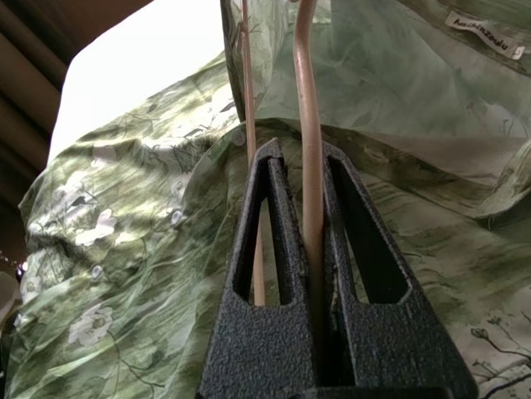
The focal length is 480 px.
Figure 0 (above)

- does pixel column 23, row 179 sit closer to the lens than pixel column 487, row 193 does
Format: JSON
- {"result": false}
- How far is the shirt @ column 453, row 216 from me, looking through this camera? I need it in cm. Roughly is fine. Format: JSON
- {"result_cm": 33}
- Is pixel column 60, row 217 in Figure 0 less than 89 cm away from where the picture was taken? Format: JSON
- {"result": true}
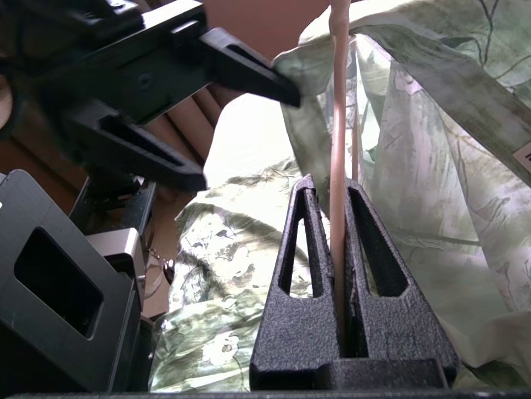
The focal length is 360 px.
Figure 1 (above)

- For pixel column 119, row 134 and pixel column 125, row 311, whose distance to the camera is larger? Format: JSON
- {"result": "pixel column 125, row 311"}
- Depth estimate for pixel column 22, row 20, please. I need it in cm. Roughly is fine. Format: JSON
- {"result_cm": 20}
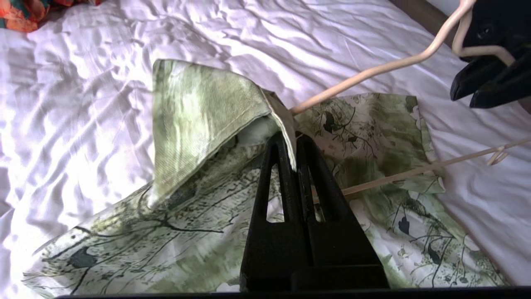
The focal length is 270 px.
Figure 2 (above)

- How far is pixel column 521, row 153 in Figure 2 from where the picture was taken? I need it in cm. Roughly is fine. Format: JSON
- {"result_cm": 41}
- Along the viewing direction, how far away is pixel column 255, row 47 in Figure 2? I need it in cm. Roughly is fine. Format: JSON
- {"result_cm": 52}
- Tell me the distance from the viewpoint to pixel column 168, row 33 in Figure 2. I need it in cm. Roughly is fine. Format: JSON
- {"result_cm": 53}
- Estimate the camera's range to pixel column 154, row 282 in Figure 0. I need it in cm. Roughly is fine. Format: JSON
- {"result_cm": 42}
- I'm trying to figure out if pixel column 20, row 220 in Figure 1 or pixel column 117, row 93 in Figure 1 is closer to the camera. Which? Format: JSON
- {"result": "pixel column 117, row 93 in Figure 1"}
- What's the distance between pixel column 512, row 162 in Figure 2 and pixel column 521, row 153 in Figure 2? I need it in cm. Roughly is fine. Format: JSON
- {"result_cm": 3}
